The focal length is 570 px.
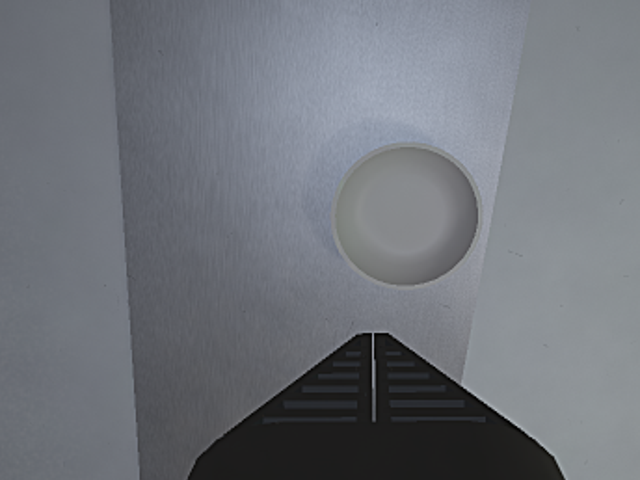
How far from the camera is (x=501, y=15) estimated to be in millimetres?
329

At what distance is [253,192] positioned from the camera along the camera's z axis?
374mm

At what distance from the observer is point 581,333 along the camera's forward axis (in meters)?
0.382

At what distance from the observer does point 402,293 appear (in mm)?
384

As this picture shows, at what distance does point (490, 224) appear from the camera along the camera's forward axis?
1.196 ft

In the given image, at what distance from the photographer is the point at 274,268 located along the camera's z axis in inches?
15.30

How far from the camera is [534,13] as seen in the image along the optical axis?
0.328 meters

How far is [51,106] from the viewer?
37.3cm
